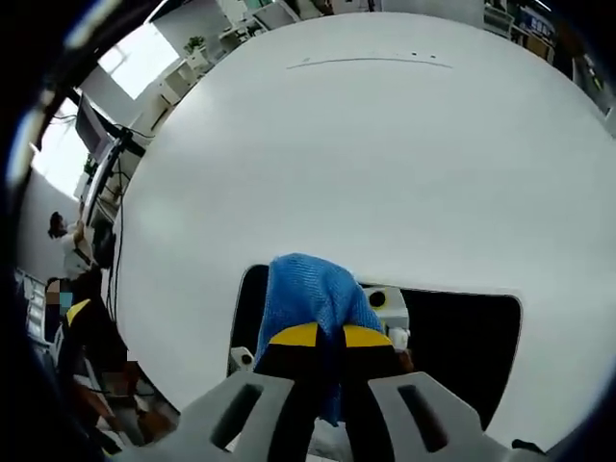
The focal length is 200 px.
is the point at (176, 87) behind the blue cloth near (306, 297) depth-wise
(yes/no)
Yes
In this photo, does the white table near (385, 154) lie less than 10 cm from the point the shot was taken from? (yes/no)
No
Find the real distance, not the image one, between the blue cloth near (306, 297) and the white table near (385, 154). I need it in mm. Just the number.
157
